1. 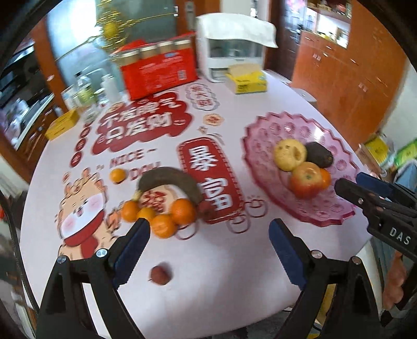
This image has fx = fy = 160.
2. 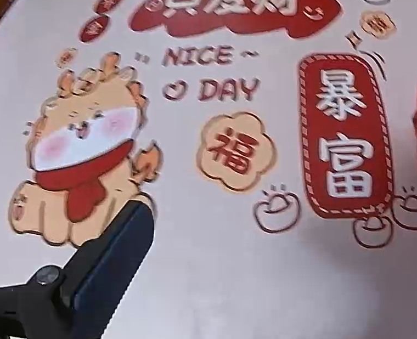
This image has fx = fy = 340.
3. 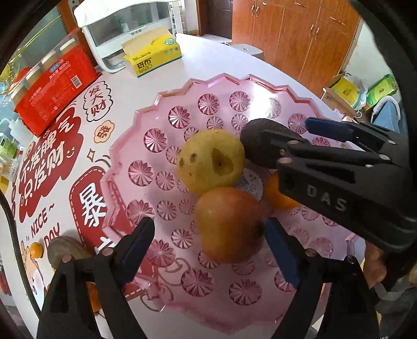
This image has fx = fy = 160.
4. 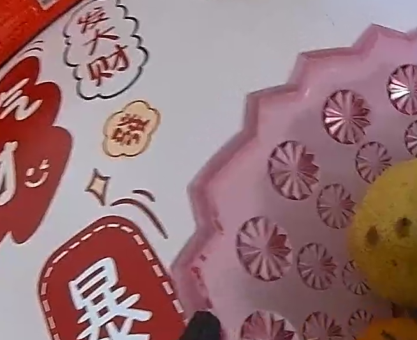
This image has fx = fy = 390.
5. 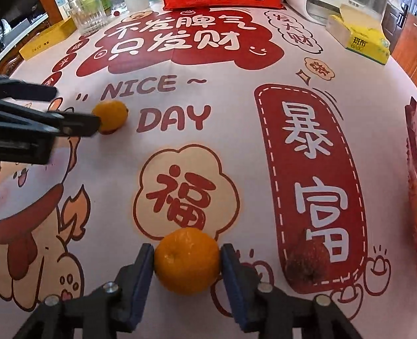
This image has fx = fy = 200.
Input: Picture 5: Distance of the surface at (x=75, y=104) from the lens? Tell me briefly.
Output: 209 mm or so.
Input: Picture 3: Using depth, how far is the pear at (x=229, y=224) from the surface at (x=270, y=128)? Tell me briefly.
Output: 106 mm or so.
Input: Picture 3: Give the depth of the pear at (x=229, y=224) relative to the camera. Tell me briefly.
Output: Depth: 109 mm.
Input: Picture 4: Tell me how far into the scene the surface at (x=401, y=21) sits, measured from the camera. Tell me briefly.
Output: Approximately 291 mm.
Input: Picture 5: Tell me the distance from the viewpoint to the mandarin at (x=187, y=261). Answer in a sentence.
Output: Its depth is about 95 mm.
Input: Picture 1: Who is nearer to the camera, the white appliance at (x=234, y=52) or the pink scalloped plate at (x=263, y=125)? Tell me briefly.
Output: Going with the pink scalloped plate.
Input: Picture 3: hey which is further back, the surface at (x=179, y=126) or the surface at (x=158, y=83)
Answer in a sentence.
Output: I think the surface at (x=158, y=83).
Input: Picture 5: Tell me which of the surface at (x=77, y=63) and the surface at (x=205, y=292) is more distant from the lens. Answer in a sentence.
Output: The surface at (x=77, y=63) is the more distant one.
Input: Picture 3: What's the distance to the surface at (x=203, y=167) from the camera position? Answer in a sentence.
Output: I'd say 142 mm.
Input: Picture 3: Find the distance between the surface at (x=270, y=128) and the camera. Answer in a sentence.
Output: The camera is 151 mm from the surface at (x=270, y=128).
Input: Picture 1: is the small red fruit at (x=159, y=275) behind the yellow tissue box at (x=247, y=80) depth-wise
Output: no
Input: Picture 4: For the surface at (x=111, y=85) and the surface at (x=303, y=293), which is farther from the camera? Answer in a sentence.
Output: The surface at (x=111, y=85), it's more distant.
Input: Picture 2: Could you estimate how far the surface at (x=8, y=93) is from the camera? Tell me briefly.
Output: 475 mm from the camera.
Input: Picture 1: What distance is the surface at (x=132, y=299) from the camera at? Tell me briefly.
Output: Maybe 189 mm.
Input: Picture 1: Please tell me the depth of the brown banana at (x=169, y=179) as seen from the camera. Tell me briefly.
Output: About 292 mm.
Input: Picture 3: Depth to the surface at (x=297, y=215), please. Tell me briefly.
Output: About 159 mm from the camera.
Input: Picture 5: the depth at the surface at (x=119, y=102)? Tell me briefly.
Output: 170 mm or so.
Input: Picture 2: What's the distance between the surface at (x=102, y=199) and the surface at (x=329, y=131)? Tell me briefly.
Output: Roughly 255 mm.
